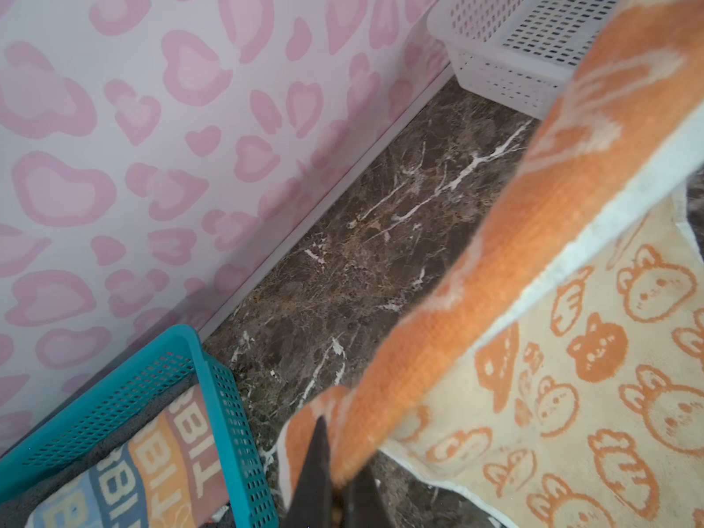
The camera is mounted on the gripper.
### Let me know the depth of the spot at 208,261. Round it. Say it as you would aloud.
Forty-one centimetres

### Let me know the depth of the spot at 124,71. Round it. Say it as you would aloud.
Twenty-four centimetres

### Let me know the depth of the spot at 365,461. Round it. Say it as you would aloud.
Seven centimetres

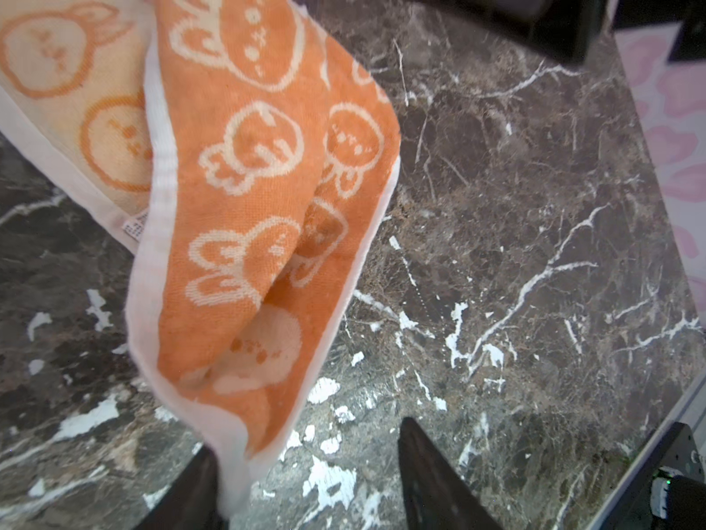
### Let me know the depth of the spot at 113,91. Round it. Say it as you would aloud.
Fifteen centimetres

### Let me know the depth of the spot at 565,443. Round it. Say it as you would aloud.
Thirty-one centimetres

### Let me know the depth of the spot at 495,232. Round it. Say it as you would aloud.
Twenty-nine centimetres

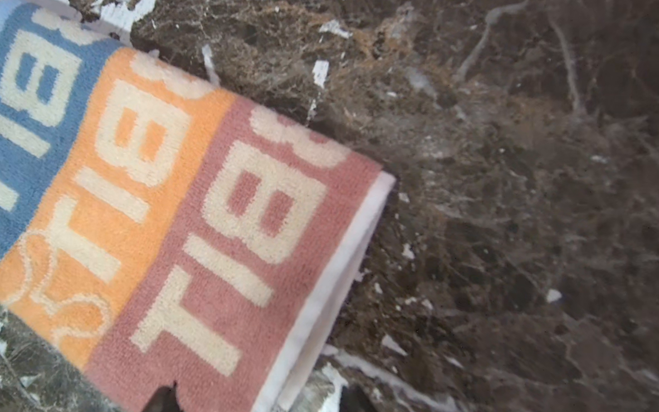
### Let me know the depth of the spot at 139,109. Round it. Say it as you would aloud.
Fifteen centimetres

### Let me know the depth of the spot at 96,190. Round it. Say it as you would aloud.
Fifteen centimetres

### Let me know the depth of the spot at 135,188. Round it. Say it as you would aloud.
Fifteen centimetres

